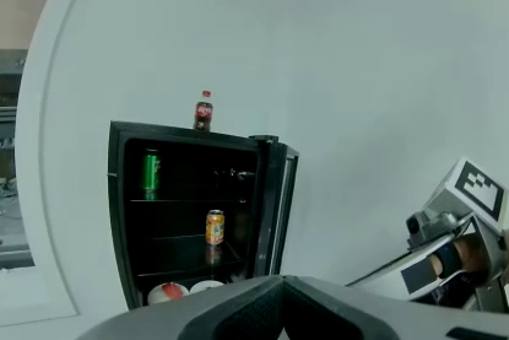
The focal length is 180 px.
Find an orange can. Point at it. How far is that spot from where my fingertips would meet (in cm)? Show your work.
Where the fingertips would meet: pixel (290, 274), depth ≈ 11.0 cm
Orange can: pixel (216, 220), depth ≈ 60.0 cm
Ahead = object depth - fingertip depth = 60.0 - 11.0 = 49.0 cm
Right of the fingertips ≈ -21.5 cm
Down from the fingertips ≈ 5.1 cm
Distance = sqrt(ahead^2 + right^2 + down^2) = sqrt(49.0^2 + (-21.5)^2 + 5.1^2) = 53.8 cm
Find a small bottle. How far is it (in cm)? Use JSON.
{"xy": [202, 122], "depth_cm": 58.4}
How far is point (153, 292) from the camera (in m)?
0.539
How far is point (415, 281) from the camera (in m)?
0.114
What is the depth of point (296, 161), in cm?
80.3
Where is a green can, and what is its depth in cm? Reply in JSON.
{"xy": [150, 182], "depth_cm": 44.5}
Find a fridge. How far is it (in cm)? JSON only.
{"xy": [243, 178], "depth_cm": 51.1}
